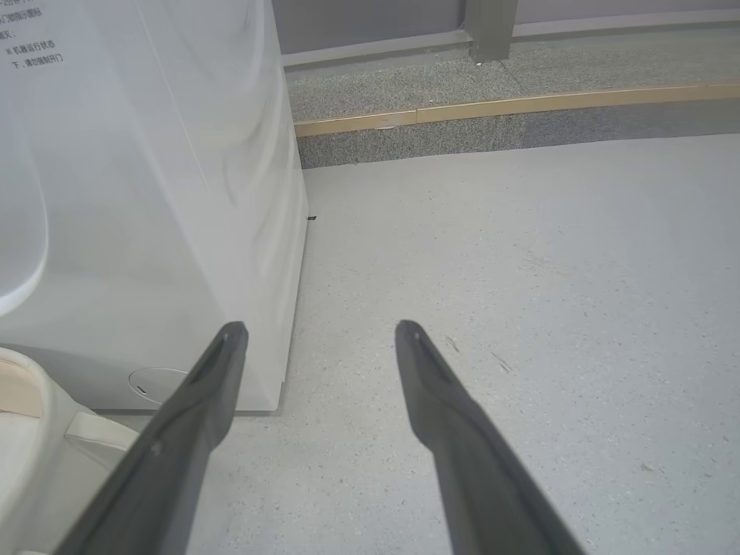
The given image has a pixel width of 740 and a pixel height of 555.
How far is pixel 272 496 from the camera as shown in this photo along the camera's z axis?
0.422m

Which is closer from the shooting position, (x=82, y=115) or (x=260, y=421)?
(x=82, y=115)

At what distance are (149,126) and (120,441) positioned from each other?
0.835ft

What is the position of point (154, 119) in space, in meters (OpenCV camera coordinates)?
(-0.131, -0.097, 0.216)

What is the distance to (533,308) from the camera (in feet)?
2.007

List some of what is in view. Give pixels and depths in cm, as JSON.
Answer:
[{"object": "washing machine", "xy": [138, 192], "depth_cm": 22.8}]

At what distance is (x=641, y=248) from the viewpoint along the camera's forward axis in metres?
0.695

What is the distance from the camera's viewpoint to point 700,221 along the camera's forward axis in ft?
2.421

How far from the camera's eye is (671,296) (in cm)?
62.2

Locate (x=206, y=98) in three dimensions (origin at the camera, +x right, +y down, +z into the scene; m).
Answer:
(-0.130, -0.144, 0.289)

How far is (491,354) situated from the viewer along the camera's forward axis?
556 mm

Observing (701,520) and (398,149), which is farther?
(398,149)

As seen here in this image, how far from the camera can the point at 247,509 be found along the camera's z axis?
1.348 ft

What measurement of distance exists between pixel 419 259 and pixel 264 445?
39.9 centimetres

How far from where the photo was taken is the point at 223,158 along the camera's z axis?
12.51 inches

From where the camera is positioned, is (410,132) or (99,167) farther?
(410,132)

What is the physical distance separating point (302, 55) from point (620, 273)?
0.895 metres

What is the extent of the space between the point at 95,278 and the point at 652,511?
58.5 centimetres
